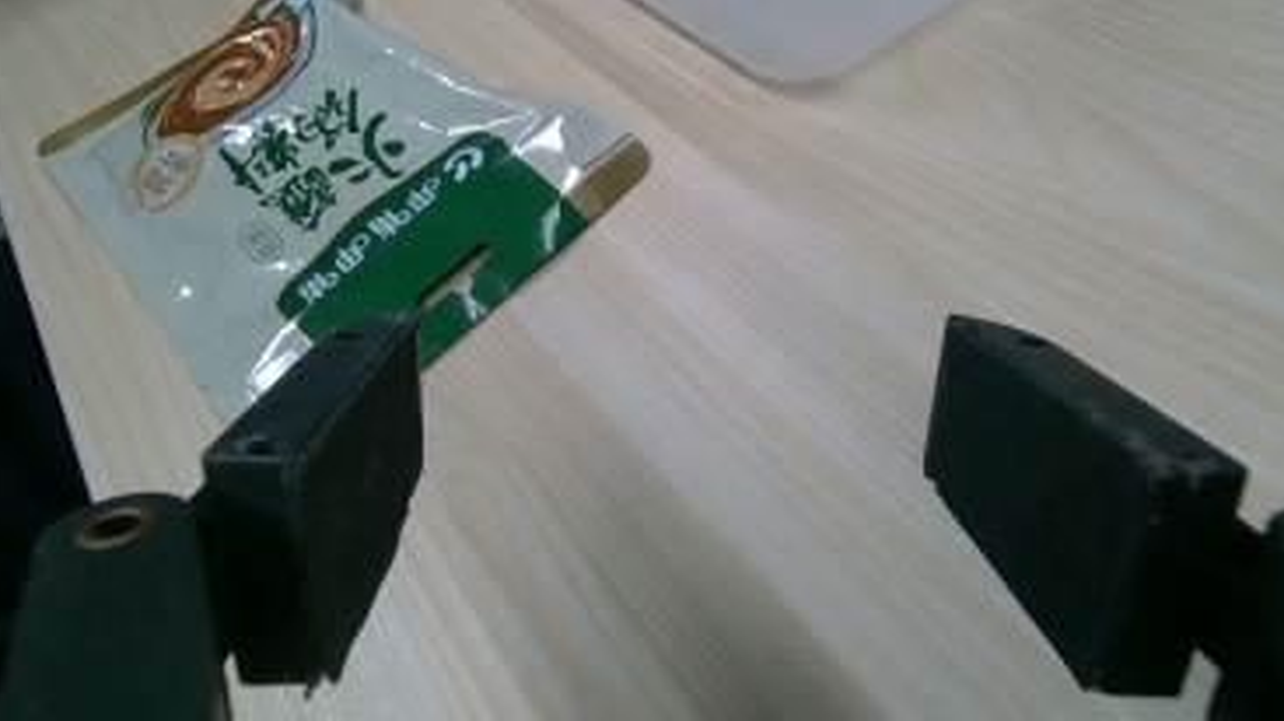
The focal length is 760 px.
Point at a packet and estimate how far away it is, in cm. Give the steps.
Location: (309, 169)
Edge pixels: (150, 310), (477, 82)
Size in pixels = √((477 - 150)² + (310 - 82)²) = 399 px
Real size ≈ 11.3 cm
Distance = focal length · real size / size in pixels = 760 · 11.3 / 399 = 21.5 cm
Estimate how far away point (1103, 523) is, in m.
0.070
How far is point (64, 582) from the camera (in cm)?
5.6
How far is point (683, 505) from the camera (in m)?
0.155
